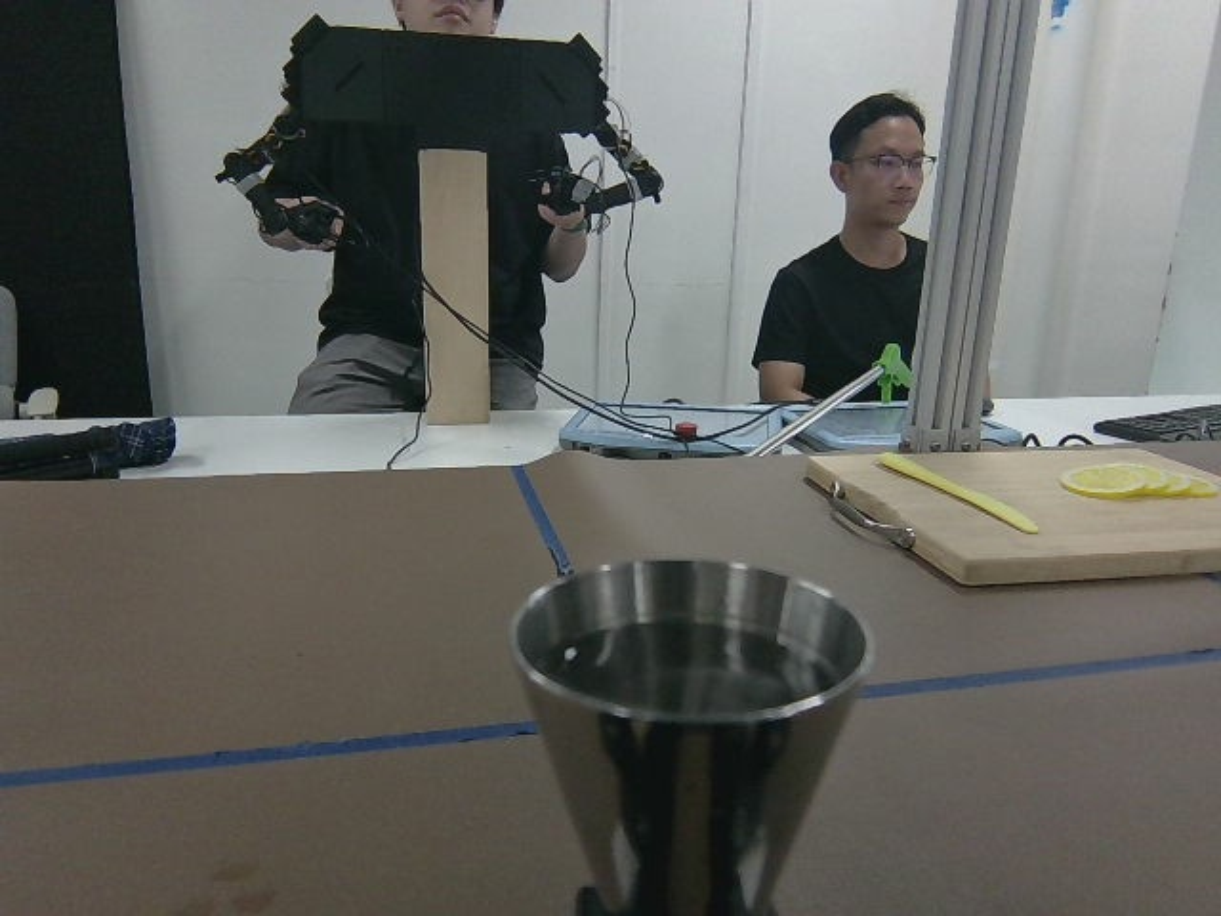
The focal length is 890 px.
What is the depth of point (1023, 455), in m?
0.769
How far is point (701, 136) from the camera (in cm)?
260.8
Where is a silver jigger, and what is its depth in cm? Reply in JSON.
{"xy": [693, 686], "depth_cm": 13.0}
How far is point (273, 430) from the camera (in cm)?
127.0
